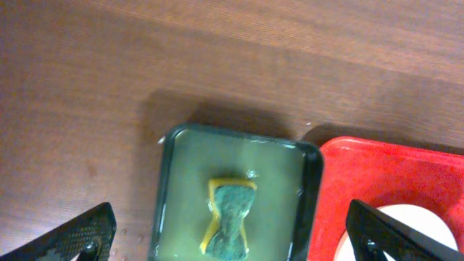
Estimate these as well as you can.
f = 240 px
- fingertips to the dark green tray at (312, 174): 22.7 centimetres.
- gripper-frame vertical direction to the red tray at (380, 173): Down.
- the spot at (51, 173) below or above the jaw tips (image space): Above.
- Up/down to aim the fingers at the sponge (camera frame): Down.
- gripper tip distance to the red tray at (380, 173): 32.0 centimetres.
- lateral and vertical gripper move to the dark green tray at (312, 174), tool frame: Right 10.0 centimetres and down 10.8 centimetres.
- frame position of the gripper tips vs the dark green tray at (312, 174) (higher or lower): Lower.
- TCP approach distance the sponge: 12.0 centimetres.
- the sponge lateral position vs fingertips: Left 0.9 centimetres.
